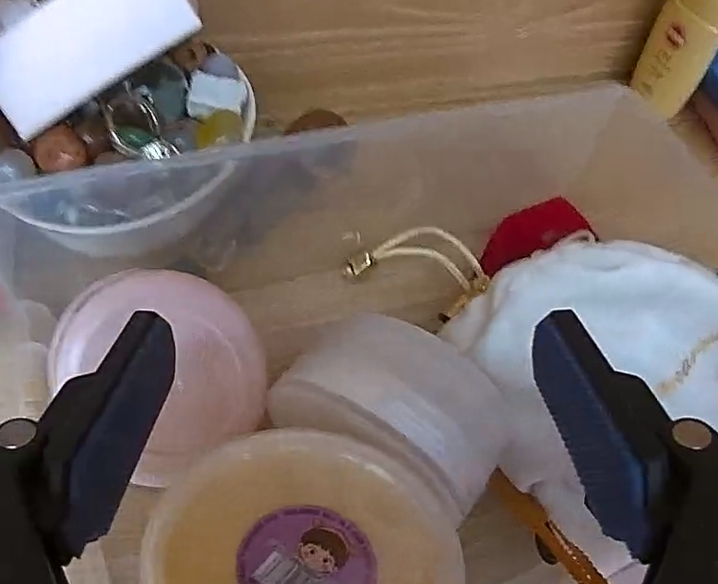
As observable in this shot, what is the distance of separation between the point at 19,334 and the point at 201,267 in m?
0.073

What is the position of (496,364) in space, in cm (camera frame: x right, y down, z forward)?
(3.9, 2.1, 15.8)

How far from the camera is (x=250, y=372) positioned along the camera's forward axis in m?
0.158

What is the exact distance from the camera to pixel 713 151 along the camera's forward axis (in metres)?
0.312

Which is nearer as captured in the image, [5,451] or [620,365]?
[5,451]

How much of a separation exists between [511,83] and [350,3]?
0.406ft

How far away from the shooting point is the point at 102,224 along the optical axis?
0.165 meters

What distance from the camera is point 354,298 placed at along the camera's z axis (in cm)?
22.6

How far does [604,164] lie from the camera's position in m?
0.229

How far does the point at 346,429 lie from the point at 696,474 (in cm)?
7.9

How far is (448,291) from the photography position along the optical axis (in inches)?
9.15

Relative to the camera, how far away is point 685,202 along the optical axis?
0.194m

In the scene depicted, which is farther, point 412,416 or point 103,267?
point 103,267

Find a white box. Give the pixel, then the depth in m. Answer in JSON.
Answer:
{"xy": [87, 44], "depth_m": 0.144}

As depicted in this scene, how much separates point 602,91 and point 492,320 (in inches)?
4.48

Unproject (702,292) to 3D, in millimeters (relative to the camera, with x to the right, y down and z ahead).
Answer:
(101, 5, 146)

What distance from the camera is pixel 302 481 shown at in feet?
0.393

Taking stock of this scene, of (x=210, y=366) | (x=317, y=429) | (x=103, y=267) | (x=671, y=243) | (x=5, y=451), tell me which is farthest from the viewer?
(x=671, y=243)
